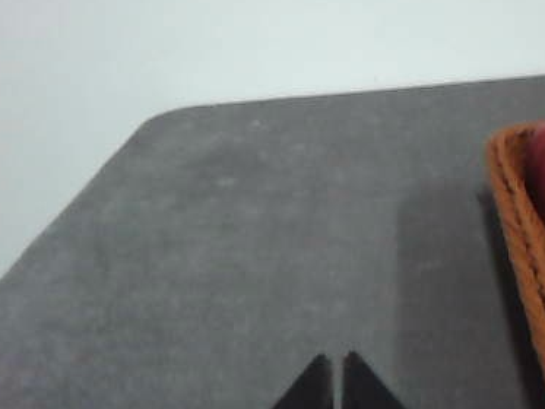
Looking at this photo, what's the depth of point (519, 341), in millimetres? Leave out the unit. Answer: 339
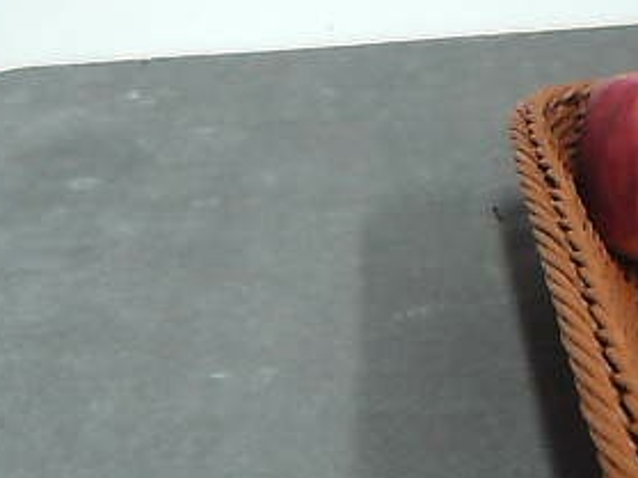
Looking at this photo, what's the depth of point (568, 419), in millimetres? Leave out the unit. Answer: 338
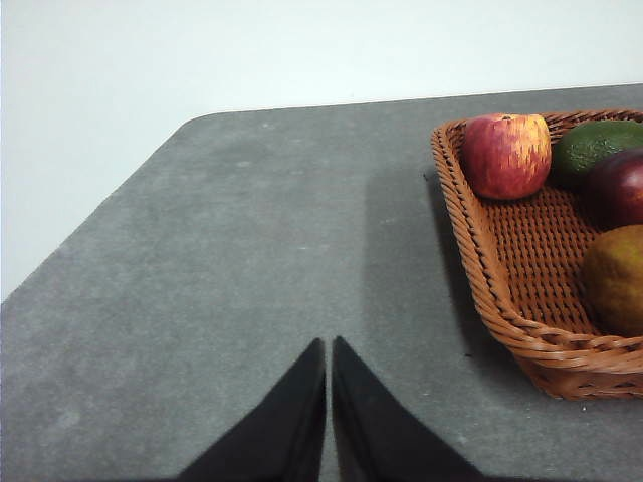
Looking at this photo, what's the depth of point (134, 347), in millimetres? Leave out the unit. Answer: 299
